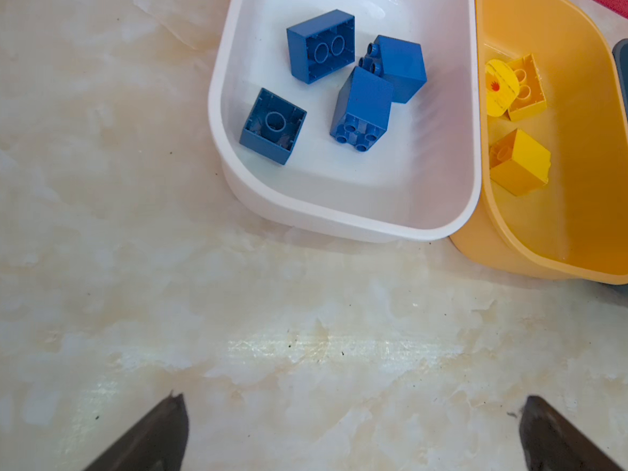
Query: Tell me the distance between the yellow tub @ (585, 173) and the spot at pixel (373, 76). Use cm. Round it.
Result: 22 centimeters
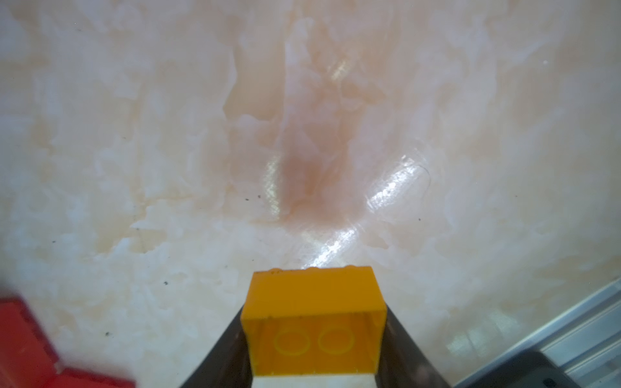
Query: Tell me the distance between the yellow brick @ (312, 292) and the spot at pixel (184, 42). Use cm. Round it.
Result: 12 centimeters
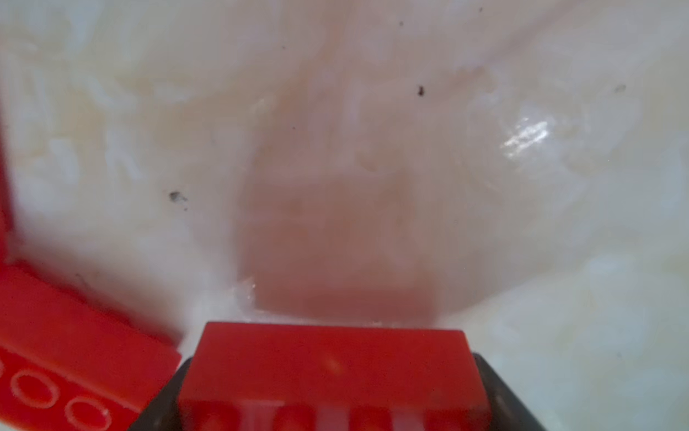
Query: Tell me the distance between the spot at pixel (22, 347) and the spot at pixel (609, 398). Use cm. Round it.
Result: 17 centimeters
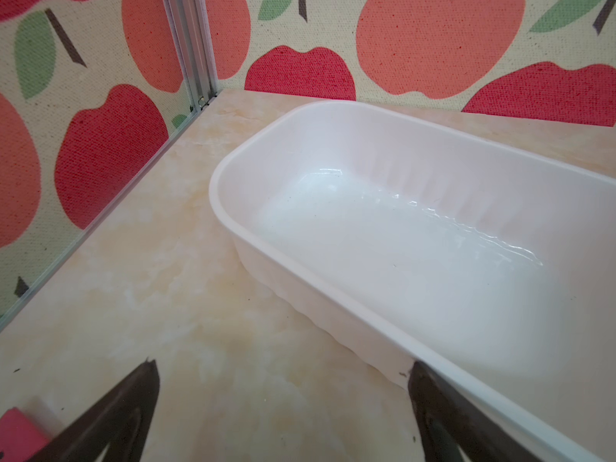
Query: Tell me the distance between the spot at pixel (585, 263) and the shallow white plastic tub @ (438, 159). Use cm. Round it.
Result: 12 centimeters
